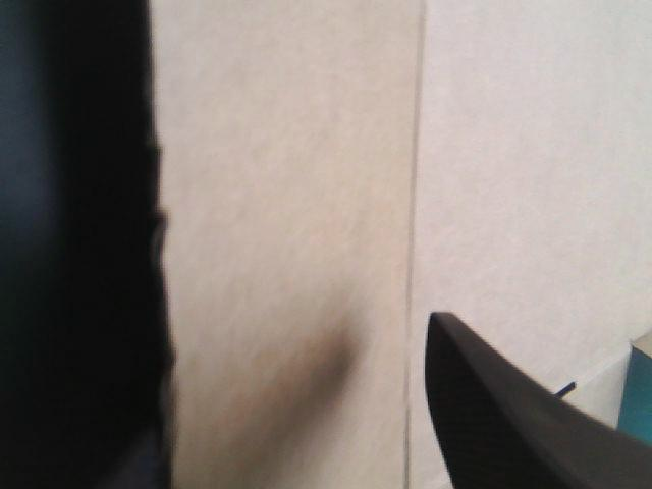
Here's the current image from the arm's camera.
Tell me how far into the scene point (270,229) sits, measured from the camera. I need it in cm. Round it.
12 cm
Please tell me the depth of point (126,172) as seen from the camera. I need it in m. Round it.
0.09 m
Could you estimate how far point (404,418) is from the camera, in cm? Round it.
16 cm
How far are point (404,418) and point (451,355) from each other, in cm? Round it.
7 cm
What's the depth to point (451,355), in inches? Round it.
4 in
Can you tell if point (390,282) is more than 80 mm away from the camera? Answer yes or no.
Yes
